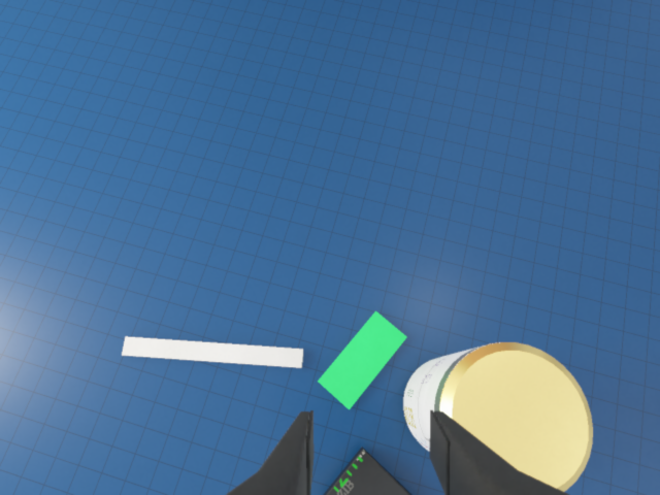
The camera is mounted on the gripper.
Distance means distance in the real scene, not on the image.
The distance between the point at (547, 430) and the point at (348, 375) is 15 centimeters.
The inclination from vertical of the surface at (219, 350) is 90°.
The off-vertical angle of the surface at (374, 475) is 90°.
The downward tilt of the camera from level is 73°.
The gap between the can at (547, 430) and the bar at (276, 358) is 7 centimeters.
